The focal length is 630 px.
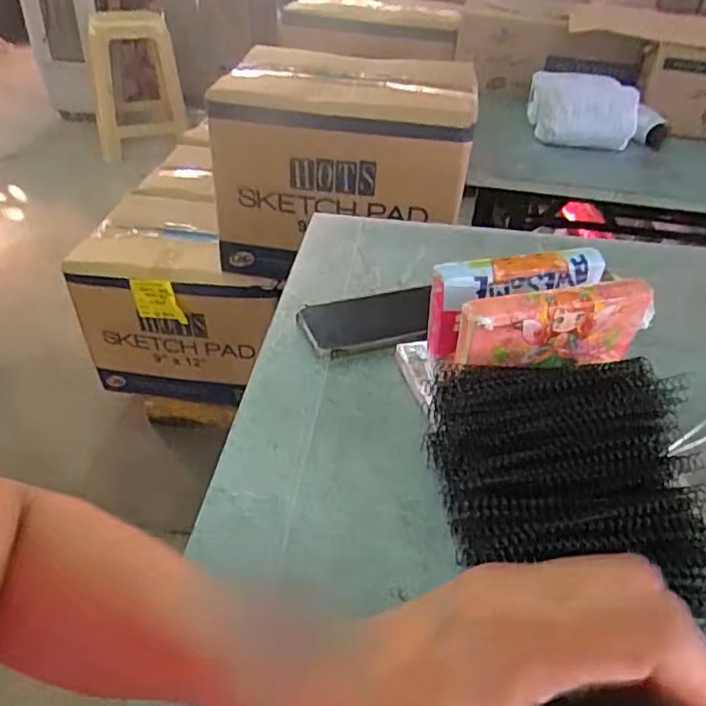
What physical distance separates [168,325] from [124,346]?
15.1cm

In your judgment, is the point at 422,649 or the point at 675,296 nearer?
the point at 422,649

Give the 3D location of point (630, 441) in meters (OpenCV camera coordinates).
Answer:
(0.200, 0.063, 0.454)

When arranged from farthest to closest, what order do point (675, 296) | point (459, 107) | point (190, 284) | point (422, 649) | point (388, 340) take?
point (190, 284), point (459, 107), point (675, 296), point (388, 340), point (422, 649)

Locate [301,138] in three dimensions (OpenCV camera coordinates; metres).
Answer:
(-0.095, -0.392, 1.151)

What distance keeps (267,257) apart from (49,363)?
0.950m

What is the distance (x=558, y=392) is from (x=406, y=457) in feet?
0.409

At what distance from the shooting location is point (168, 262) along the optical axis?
138.1cm

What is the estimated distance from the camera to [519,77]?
5.837ft

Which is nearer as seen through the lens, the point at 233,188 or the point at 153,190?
the point at 233,188

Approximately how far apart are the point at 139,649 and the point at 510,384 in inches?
11.67

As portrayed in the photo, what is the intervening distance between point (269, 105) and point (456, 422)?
94.3 cm

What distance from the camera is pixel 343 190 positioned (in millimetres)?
1203

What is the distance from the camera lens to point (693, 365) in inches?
24.39

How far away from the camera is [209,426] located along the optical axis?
166.3 centimetres

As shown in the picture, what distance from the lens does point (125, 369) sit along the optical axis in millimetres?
1560

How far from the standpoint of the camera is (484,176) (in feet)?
4.191

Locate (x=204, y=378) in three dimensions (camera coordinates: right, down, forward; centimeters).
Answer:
(-36.0, 6.1, 152.5)

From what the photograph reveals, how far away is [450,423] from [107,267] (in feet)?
3.790

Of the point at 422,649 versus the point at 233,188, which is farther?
the point at 233,188

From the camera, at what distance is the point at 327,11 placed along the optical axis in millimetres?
2009

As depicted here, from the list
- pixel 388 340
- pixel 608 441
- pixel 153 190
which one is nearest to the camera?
pixel 608 441

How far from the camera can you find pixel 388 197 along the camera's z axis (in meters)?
1.209
